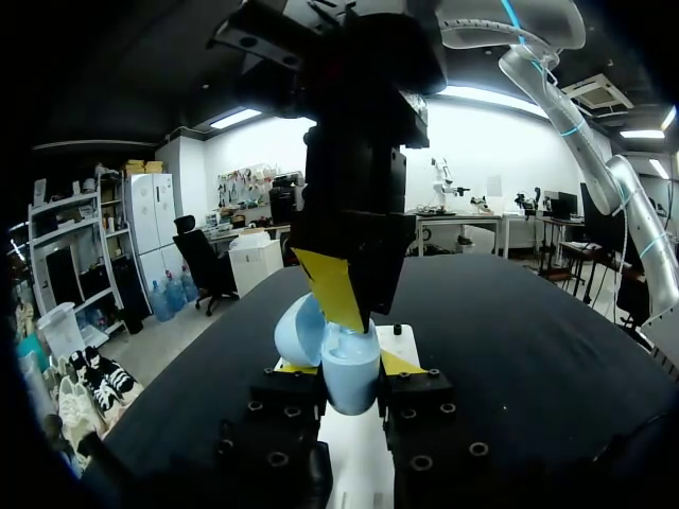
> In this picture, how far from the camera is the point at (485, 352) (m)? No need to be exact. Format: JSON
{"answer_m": 0.2}
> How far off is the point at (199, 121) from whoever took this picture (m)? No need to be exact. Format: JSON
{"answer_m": 2.4}
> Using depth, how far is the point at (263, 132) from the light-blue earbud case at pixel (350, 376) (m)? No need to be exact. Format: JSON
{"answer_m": 3.7}
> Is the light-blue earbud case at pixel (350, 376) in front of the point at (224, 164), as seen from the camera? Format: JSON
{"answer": true}
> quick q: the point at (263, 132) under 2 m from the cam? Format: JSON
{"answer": false}
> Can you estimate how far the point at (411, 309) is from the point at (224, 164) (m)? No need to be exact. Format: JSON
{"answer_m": 3.9}
